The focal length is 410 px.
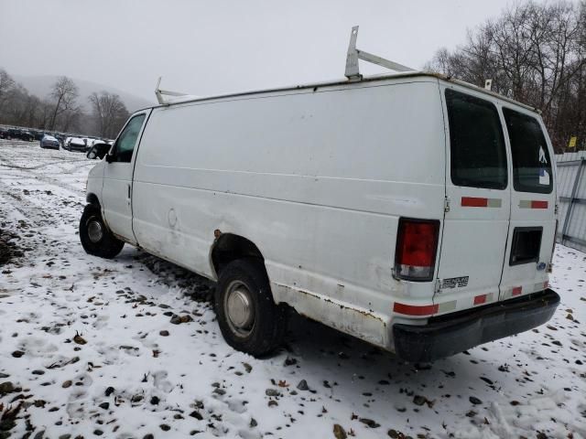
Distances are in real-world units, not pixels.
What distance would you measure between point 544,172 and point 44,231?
25.2ft

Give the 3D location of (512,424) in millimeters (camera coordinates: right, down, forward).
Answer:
(1623, 1522, 3043)

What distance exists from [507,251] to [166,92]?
421 centimetres

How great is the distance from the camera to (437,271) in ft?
8.48

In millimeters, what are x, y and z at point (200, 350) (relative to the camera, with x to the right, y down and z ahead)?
(-823, 1164, 3641)

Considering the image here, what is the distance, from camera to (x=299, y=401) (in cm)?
304

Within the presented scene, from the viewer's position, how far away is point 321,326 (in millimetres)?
4371

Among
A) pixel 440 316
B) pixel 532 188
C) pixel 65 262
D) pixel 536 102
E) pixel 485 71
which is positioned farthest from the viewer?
pixel 485 71

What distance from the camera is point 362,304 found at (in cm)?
272

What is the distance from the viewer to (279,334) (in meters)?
3.45

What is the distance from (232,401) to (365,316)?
1.17 meters

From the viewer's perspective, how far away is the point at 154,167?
4766mm

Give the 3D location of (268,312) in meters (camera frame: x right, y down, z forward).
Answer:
(-0.20, 0.77, 3.39)

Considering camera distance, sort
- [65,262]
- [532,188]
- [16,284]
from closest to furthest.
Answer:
[532,188], [16,284], [65,262]

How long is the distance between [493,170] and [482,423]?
1853 millimetres

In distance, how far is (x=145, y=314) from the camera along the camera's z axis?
169 inches

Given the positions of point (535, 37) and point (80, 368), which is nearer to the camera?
point (80, 368)

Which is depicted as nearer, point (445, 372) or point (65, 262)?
point (445, 372)

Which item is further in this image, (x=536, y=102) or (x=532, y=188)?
(x=536, y=102)

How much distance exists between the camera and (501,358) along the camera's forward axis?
4133 millimetres

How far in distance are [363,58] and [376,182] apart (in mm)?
1003

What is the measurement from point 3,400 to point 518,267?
12.5 ft

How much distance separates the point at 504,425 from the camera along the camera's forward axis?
9.77 feet
